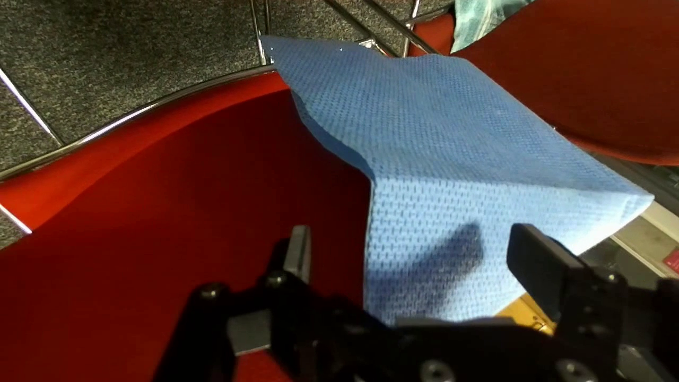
sensor-to-pixel (545, 260) distance (millimetres) = 130
sensor-to-pixel (485, 229) distance (millimetres) = 167
sensor-to-pixel (206, 228) distance (millimetres) = 246
sensor-to-pixel (180, 41) distance (millimetres) = 752
sensor-to-pixel (353, 159) distance (millimetres) = 148
